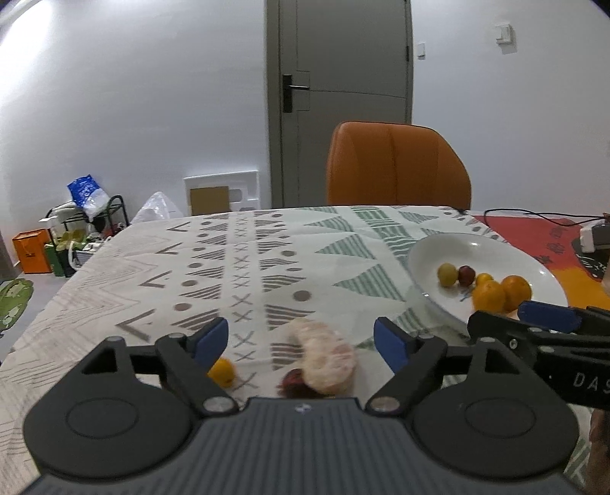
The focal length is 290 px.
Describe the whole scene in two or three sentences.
A black gripper with blue pads is in front of a table with a patterned cloth, where a few fruit-like objects lie near its fingers. A plate on the right holds more small round fruits, and another black robotic gripper reaches in from that side. Behind the table are a chair, a closed door and a plain wall.
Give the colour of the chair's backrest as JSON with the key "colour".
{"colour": "orange-brown"}
Find the distance between the point at 176,455 and the camera. No need to be exact. Spell it out.
Four centimetres.
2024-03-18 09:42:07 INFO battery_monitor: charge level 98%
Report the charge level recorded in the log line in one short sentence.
The recorded charge level is 98%.
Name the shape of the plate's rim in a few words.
Round
